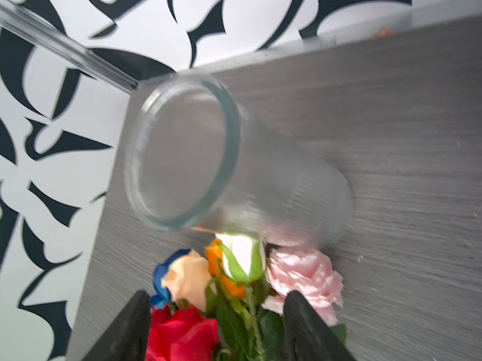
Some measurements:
The TCP must translate sideways to align with the green stem, by 3.0 centimetres to the right.
The distance between the lens and the green stem is 21.7 centimetres.
To reach the blue flower, the hand has to go left.
